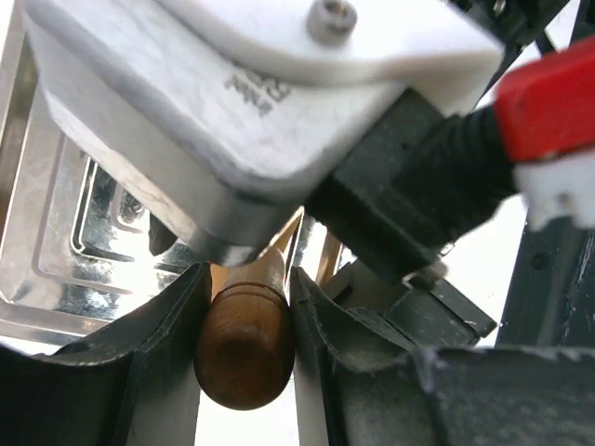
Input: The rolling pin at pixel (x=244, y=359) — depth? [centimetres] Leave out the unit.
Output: 10.3
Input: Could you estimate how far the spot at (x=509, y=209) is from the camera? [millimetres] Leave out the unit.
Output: 345
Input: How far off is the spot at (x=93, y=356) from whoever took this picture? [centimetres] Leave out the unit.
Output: 6.3
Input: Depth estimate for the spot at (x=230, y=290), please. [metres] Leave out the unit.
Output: 0.121
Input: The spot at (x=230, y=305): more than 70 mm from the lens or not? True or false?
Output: True
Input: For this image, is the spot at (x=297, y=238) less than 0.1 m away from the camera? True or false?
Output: False
